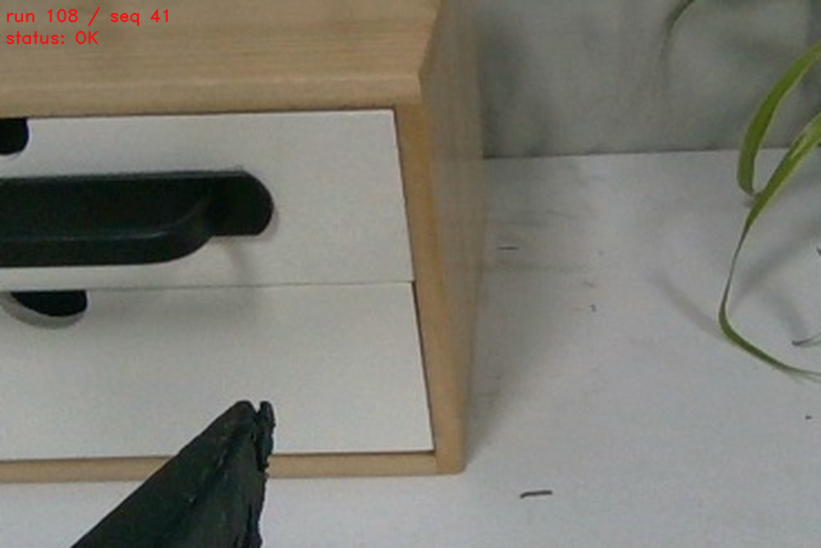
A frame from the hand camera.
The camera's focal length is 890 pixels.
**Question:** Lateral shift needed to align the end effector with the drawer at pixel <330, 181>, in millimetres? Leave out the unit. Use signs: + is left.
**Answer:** 80

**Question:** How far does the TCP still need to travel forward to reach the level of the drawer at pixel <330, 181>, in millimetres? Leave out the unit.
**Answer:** 220

